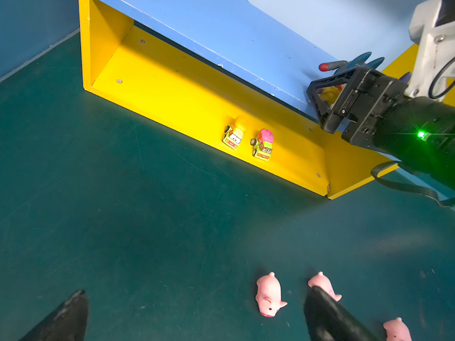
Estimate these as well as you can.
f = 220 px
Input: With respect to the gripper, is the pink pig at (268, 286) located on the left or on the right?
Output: Right.
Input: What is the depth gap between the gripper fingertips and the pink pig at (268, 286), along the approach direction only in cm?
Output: 12.5 centimetres.
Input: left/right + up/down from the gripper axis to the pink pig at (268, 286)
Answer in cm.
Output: 9.4 centimetres right and 16.7 centimetres down.
